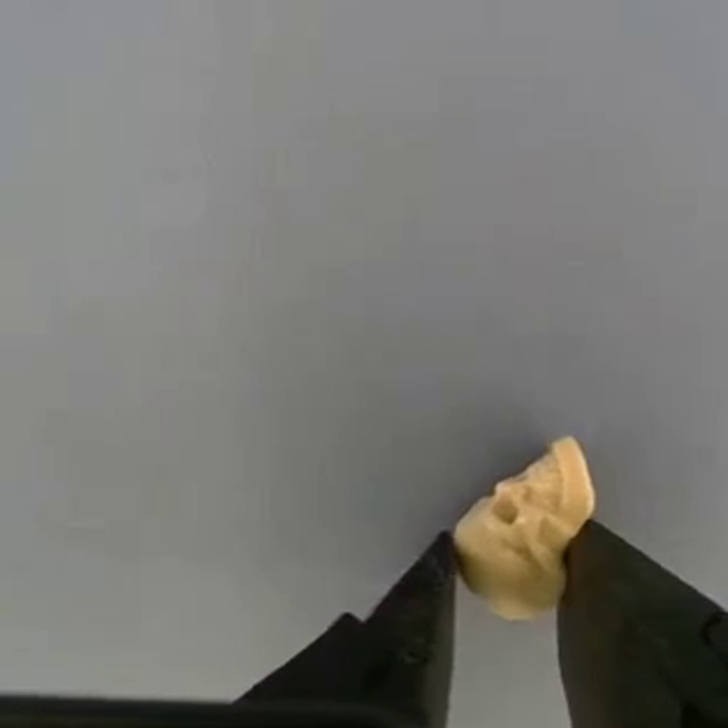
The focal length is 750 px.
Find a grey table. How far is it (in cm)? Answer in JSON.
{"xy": [8, 277], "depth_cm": 9.4}
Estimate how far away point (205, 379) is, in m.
0.10
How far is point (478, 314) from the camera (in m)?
0.10
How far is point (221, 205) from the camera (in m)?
0.09
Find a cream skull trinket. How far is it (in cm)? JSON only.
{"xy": [525, 532], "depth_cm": 9.7}
